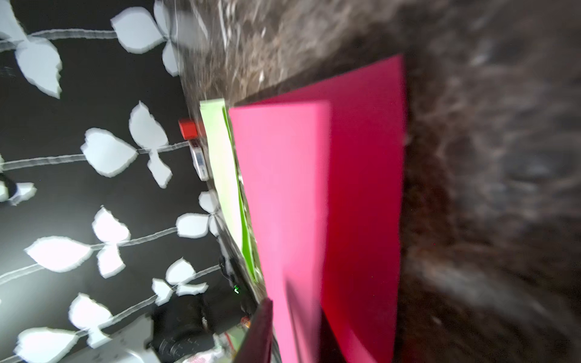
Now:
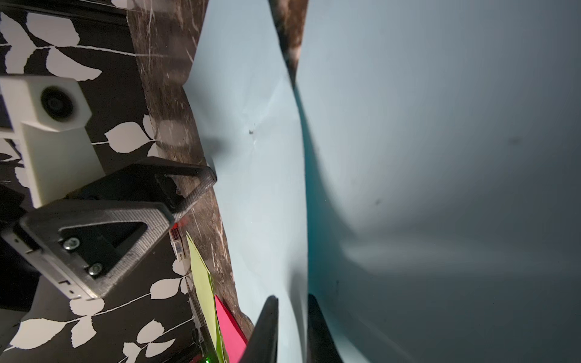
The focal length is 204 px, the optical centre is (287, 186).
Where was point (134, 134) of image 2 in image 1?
[144, 27]
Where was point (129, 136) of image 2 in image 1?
[139, 30]
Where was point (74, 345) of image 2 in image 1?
[103, 274]
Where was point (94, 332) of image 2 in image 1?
[123, 265]
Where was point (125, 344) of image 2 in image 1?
[154, 280]
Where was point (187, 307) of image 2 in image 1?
[217, 249]
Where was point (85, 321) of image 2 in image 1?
[113, 250]
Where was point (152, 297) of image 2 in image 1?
[180, 234]
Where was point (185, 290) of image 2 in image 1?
[215, 231]
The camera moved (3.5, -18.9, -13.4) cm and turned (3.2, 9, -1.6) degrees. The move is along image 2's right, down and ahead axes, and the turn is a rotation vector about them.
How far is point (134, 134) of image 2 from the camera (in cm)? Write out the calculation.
Same point in image 1: (144, 27)
Lens distortion: small, but non-square pixels can throw off triangulation
Estimated depth ≈ 55.9 cm
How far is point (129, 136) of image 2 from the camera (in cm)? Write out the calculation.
Same point in image 1: (139, 30)
Lens distortion: small, but non-square pixels can throw off triangulation
Estimated depth ≈ 55.5 cm
